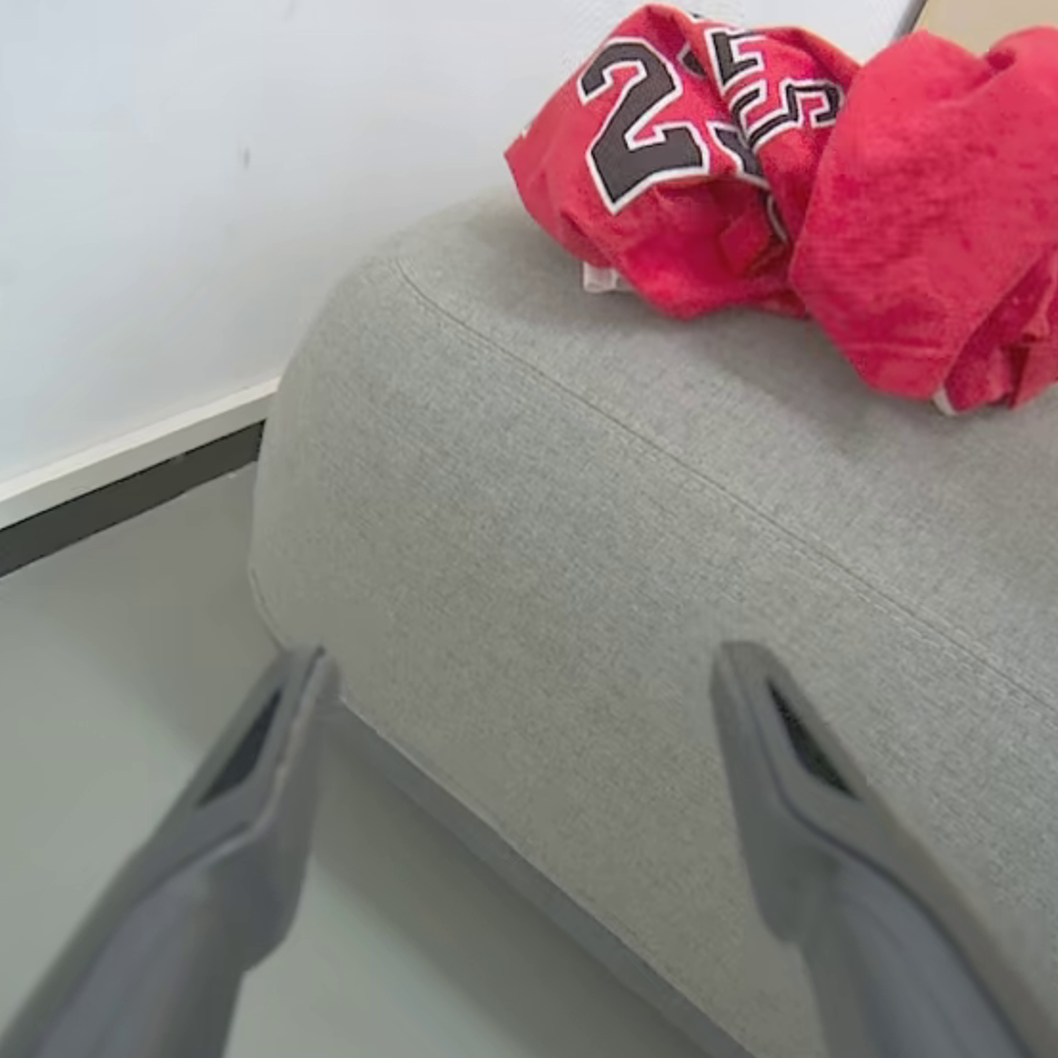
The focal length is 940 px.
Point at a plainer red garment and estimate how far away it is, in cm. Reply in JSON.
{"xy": [946, 199], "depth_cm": 31.7}
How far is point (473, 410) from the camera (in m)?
0.38
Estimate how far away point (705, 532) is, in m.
0.35
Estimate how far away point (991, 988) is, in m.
0.07
